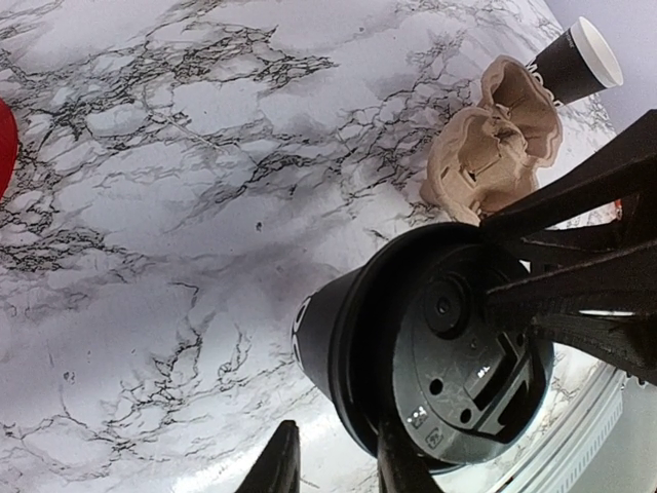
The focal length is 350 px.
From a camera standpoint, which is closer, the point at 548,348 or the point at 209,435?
the point at 548,348

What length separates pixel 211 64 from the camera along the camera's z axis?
0.670 feet

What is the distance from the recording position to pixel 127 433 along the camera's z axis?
0.153 metres

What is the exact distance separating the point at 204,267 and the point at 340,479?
16.0cm

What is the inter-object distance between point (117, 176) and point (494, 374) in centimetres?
21.1

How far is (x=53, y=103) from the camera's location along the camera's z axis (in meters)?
0.159

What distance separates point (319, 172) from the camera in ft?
0.729

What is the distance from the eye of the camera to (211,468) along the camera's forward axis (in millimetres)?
167

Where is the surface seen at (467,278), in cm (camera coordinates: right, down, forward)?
(4.1, 0.8, 10.2)

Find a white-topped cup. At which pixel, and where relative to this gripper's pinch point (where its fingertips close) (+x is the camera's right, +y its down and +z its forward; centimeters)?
[579, 62], offset (25.3, -25.1, 16.8)

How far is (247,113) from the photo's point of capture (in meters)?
0.209

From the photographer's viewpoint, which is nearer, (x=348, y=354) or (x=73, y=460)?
(x=348, y=354)

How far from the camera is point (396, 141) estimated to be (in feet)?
0.822

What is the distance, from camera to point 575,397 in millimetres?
303

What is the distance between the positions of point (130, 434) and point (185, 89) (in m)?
0.213

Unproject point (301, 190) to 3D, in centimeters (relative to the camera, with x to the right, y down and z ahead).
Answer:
(-2.1, -3.9, 21.5)

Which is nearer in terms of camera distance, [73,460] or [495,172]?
[73,460]

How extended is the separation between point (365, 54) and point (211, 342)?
245 mm
